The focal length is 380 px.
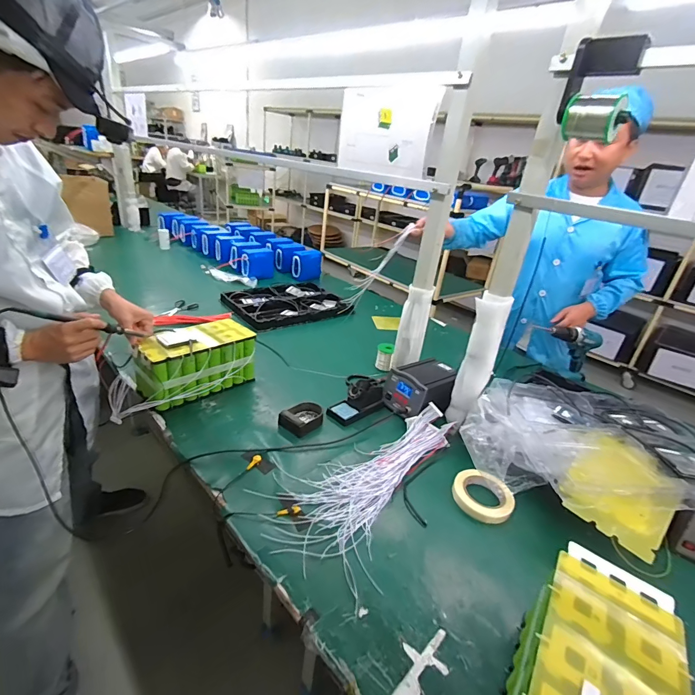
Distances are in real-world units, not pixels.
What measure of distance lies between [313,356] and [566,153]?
0.966 metres

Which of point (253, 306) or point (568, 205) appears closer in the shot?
point (568, 205)

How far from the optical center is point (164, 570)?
44.83 inches

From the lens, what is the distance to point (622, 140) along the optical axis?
39.78 inches

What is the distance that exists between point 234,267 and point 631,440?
163.3cm

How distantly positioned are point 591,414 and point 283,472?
0.719 metres

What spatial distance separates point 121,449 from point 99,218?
124.5 cm

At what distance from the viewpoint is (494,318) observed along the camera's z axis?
2.661ft

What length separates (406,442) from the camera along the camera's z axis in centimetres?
84.4

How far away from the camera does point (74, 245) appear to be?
2.936 feet

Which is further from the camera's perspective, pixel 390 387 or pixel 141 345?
pixel 390 387

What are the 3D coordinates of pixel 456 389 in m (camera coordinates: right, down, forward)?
(0.263, 0.101, 0.908)

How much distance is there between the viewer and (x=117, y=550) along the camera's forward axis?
1.128m

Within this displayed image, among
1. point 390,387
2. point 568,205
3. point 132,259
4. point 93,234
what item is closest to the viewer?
point 568,205

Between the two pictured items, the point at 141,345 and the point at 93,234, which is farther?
the point at 93,234

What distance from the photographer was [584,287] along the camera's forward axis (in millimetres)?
1233

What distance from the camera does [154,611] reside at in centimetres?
106.9

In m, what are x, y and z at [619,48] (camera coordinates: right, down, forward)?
(0.408, -0.449, 0.564)

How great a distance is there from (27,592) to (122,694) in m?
0.381

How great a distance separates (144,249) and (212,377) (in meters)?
1.527

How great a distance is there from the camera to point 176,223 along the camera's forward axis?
209.1cm

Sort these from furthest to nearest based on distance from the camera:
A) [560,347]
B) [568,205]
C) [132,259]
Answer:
[132,259] > [560,347] > [568,205]

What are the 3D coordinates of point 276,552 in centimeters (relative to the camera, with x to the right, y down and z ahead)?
(-11.1, 32.3, 59.1)
